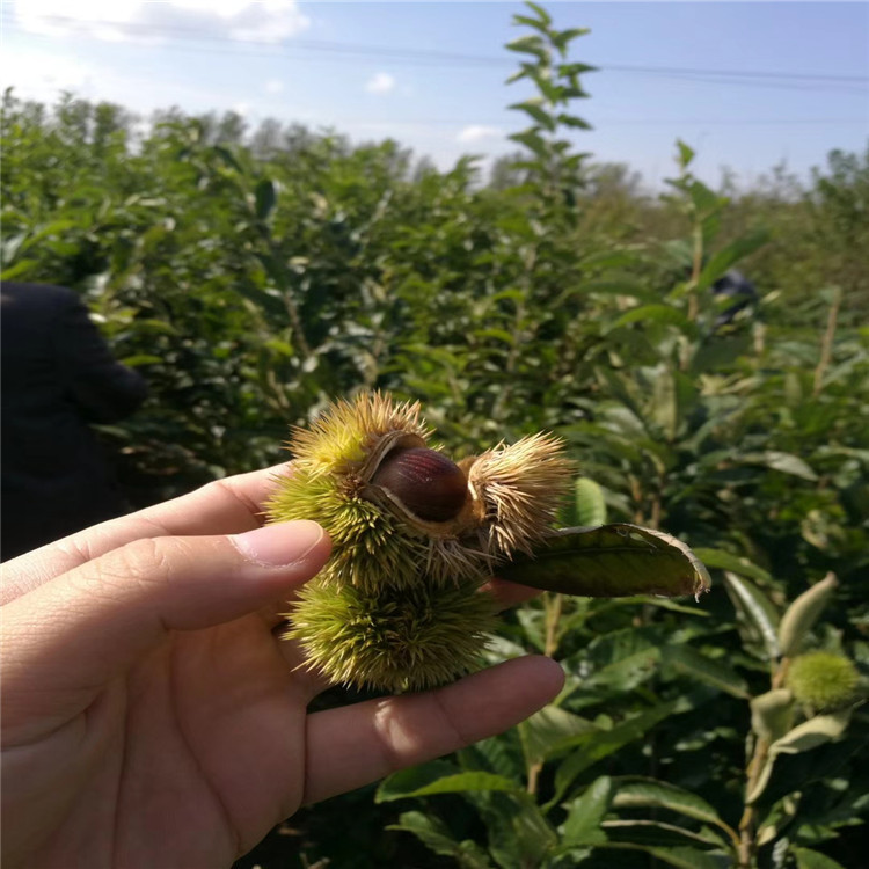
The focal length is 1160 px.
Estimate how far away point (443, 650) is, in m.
0.242
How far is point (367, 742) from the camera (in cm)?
27.6
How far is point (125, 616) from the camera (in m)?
0.234
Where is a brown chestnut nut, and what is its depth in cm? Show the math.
Position in the image: (423, 482)
Edge pixels: (380, 462), (464, 503)
Span in the image = √((464 - 380)² + (503 - 462)²) = 93 px
Real span ≈ 1.9 cm
Depth = focal length · real span / span in the image = 1160 · 1.9 / 93 = 23.7 cm
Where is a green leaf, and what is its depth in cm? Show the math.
Position in the image: (610, 564)
Edge pixels: (503, 564), (702, 564)
Span in the image = 702 - 503 = 199 px
Real span ≈ 4.0 cm
Depth = focal length · real span / span in the image = 1160 · 4.0 / 199 = 23.3 cm
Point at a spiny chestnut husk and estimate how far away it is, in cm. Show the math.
Position in the image: (408, 541)
Edge pixels: (350, 683), (440, 453)
Span in the image = √((440 - 350)² + (683 - 453)²) = 247 px
Real span ≈ 5.2 cm
Depth = focal length · real span / span in the image = 1160 · 5.2 / 247 = 24.4 cm
